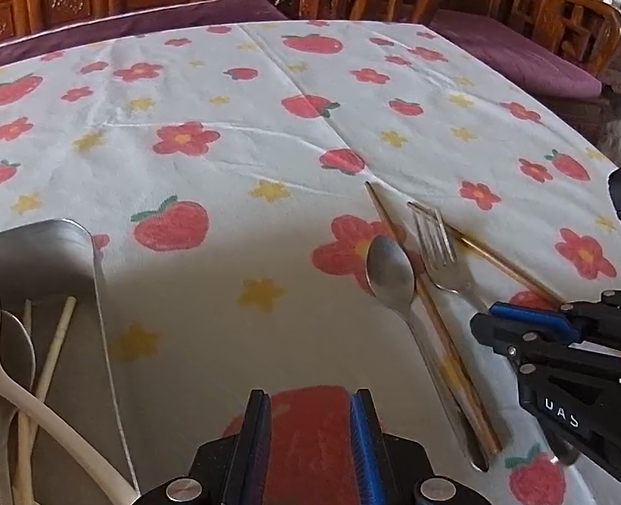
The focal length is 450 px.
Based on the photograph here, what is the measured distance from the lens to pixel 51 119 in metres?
0.373

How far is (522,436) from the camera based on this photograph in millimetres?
199

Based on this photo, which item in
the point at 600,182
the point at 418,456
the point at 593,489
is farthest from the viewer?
the point at 600,182

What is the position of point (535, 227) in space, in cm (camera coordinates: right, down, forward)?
(17.5, -2.2, 32.3)

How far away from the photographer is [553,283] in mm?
281

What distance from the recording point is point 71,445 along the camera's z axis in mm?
163

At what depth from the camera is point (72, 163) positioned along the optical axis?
1.060 ft

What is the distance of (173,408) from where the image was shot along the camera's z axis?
0.194 metres

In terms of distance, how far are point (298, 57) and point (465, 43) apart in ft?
2.035

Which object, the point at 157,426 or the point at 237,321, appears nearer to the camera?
the point at 157,426

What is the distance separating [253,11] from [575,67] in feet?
2.878

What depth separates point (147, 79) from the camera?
438 millimetres

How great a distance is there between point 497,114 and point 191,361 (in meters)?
0.426

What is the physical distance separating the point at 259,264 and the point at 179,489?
0.195 metres

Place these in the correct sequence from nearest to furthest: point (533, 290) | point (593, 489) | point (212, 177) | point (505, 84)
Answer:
point (593, 489)
point (533, 290)
point (212, 177)
point (505, 84)

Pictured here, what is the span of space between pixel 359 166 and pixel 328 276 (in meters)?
0.120

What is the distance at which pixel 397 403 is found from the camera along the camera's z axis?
20.8cm

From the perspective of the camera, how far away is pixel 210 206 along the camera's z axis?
297 millimetres

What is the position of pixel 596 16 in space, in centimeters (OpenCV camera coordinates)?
(84.3, -72.6, 101.6)

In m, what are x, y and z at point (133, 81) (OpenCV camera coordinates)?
(-0.188, -0.185, 0.434)

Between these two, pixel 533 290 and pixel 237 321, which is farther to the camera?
pixel 533 290
